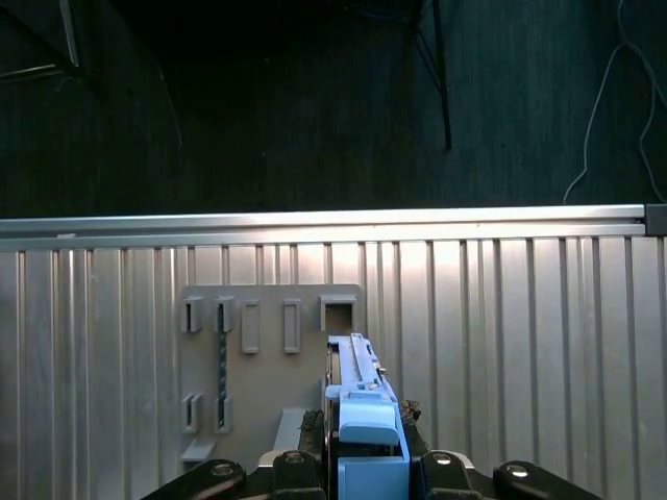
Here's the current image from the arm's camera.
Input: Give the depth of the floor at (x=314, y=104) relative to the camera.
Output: 1.282 meters
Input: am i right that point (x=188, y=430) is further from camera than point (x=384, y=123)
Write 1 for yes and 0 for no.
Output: 0
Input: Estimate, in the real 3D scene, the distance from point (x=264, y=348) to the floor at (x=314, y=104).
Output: 0.997 meters
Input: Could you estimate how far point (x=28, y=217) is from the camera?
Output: 1.281 meters
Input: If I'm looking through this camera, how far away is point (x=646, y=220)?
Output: 0.483 meters
